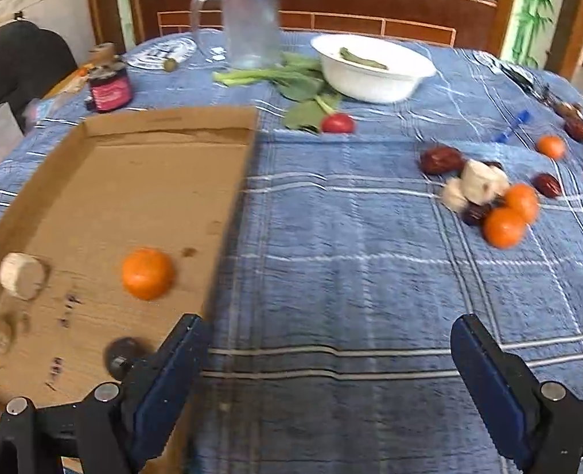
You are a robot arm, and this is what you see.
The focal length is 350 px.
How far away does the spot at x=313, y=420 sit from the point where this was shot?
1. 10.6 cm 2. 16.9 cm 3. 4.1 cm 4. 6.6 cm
2
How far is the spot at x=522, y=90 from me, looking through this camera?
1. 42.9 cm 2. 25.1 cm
1
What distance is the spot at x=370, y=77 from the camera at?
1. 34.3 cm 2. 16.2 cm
1
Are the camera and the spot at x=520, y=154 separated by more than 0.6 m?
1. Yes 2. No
2
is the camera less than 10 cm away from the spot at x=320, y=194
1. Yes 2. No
2
